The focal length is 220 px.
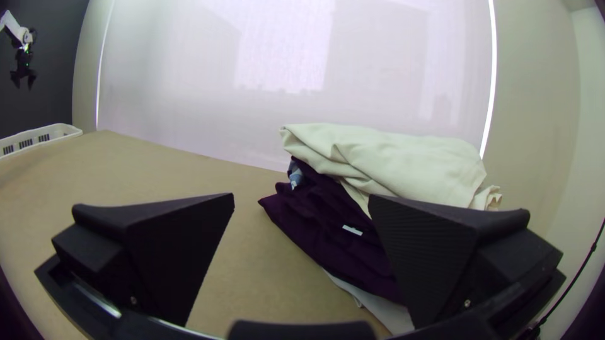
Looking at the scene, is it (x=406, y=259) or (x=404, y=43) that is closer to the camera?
(x=406, y=259)

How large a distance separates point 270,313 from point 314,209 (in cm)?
14.5

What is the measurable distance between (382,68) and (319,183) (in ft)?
1.557

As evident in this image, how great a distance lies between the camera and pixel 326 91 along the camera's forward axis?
64.0cm

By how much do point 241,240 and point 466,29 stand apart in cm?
89.3

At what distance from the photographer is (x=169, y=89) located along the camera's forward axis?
70.7cm

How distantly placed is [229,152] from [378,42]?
0.606m

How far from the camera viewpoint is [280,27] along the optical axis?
61.8 centimetres

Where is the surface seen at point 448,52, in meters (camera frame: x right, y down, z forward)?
(0.485, -0.307, 0.555)

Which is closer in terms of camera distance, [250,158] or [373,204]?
[373,204]

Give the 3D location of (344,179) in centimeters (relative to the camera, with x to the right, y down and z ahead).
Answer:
(5.1, 4.3, 26.5)

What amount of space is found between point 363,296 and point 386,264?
5.2 cm

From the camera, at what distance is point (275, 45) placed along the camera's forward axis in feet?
2.072

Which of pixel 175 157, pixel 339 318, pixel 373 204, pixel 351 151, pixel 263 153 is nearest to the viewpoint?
pixel 373 204

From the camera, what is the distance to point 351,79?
623 millimetres

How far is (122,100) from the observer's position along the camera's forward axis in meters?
0.755

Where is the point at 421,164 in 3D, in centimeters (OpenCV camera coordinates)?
(12.7, 2.1, 20.6)

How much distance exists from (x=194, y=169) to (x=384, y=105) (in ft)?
1.858

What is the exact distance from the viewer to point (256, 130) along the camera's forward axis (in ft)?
2.263

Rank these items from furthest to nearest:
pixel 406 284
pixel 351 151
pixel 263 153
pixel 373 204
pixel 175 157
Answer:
pixel 263 153 → pixel 175 157 → pixel 351 151 → pixel 373 204 → pixel 406 284

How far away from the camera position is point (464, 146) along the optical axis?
253 mm

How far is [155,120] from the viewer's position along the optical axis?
0.742m

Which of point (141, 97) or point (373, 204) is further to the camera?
point (141, 97)
